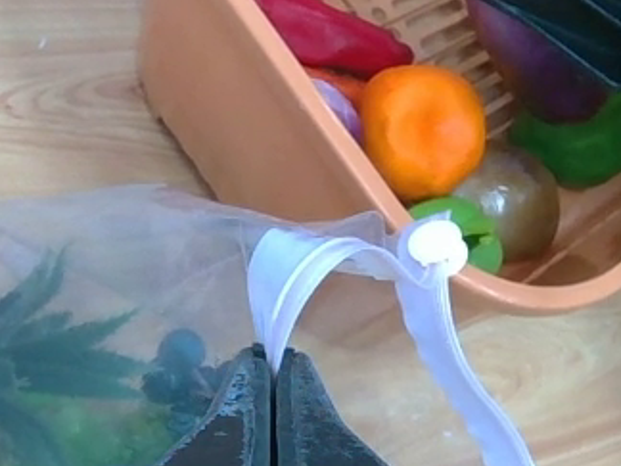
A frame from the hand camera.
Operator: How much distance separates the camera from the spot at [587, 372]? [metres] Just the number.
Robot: 0.506
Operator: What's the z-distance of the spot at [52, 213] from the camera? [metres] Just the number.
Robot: 0.409
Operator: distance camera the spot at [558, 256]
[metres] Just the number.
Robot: 0.489
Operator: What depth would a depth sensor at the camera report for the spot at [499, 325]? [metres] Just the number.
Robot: 0.498
